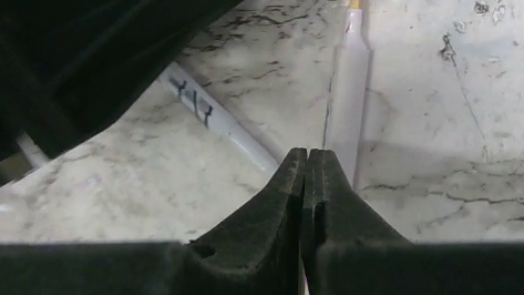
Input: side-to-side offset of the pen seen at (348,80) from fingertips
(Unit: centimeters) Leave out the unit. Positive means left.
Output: -1.2
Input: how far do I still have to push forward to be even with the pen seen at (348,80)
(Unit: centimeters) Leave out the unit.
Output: 3.4
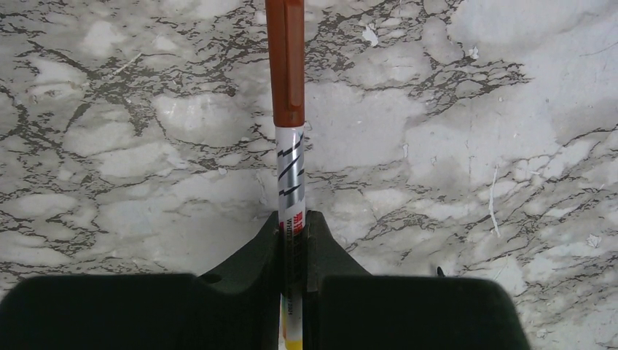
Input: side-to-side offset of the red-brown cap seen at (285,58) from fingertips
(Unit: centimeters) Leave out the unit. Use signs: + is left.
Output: +0.1
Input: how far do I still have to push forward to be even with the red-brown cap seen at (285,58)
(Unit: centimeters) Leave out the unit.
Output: 1.0
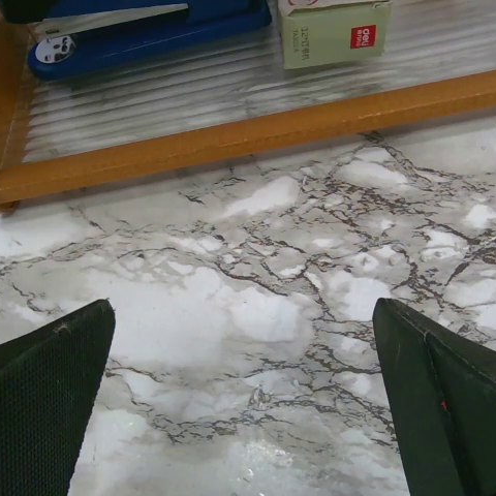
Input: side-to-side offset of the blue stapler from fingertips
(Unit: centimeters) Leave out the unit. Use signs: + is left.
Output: +6.5
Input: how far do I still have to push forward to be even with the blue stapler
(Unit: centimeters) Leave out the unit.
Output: 19.5
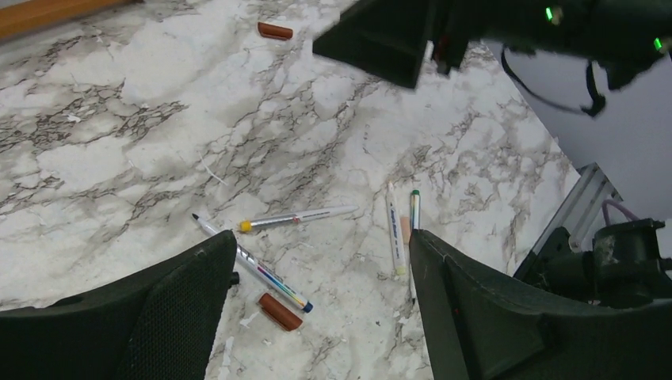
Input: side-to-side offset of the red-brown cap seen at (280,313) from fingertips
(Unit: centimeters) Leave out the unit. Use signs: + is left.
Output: +4.3
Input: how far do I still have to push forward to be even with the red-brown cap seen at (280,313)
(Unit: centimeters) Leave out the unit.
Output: 3.0
